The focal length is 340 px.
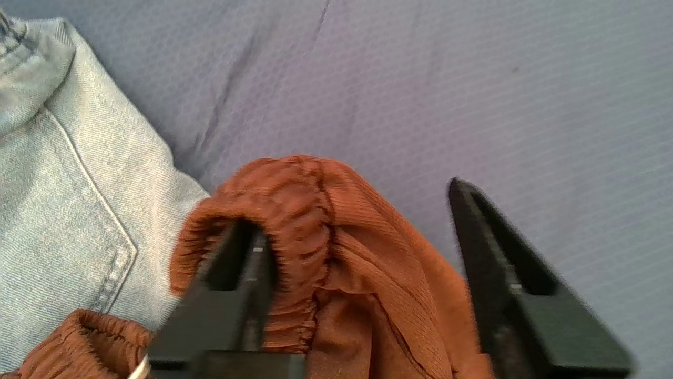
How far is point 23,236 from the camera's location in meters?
0.180

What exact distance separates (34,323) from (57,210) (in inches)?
2.29

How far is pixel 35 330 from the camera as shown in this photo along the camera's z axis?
0.548 ft

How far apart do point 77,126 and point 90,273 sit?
3.43 inches

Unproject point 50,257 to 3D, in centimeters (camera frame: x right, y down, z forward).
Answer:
(-15.3, 3.5, 17.8)

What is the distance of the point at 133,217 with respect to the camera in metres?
0.185

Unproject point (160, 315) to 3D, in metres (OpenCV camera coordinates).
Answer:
(-0.092, 0.064, 0.173)

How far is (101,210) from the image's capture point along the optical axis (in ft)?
0.611

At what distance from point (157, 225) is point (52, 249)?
5.6 centimetres

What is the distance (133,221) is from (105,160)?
4.2cm

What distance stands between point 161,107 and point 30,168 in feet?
0.252

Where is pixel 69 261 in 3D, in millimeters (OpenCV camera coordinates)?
(-143, 37, 178)

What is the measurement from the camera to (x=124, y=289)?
17.5cm

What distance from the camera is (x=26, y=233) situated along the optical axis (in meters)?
0.180

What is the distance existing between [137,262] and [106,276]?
0.054 feet

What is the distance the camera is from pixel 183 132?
0.209 meters

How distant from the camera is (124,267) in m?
0.178

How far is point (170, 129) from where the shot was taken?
210mm
